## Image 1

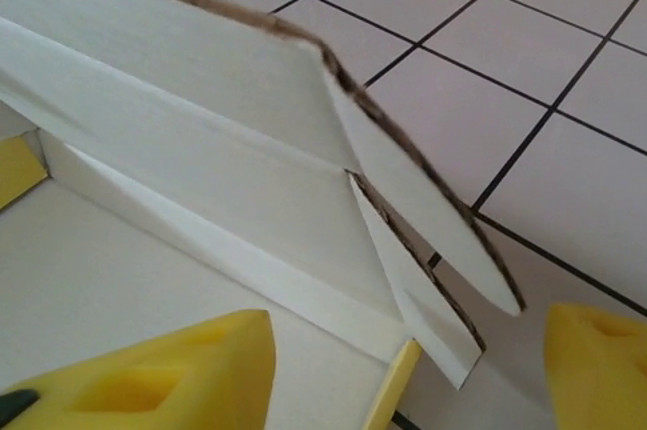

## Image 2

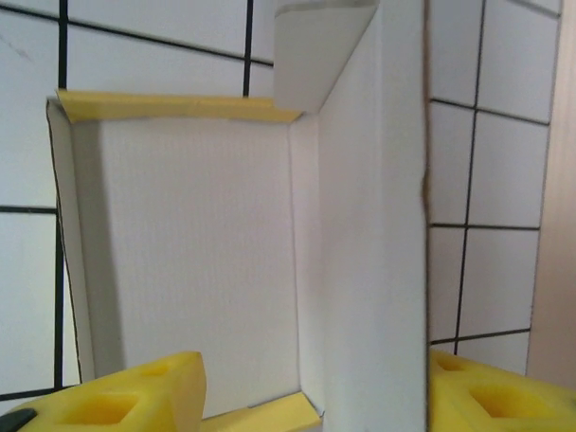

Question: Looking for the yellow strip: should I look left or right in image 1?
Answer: left

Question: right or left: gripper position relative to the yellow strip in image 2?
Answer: right

